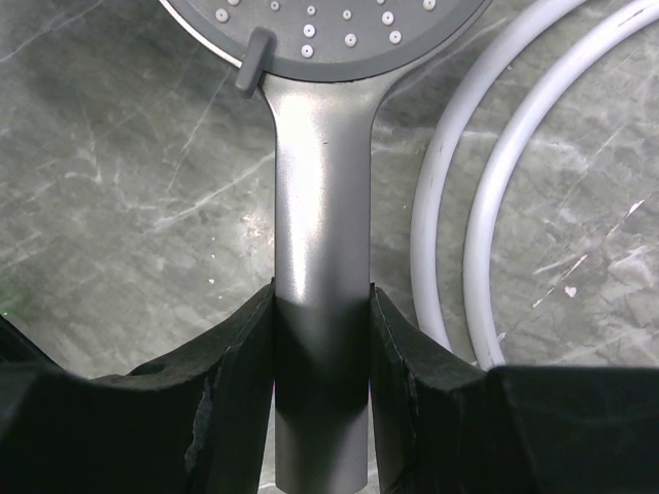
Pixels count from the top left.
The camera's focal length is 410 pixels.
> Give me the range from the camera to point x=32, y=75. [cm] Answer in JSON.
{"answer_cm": 24.3}
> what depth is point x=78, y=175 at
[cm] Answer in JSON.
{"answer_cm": 24.8}
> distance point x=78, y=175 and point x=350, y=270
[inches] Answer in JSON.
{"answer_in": 8.3}
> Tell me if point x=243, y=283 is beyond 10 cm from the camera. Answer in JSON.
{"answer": true}
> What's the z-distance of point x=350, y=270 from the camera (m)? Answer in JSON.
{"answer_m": 0.126}
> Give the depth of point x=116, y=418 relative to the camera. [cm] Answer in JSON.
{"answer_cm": 4.6}
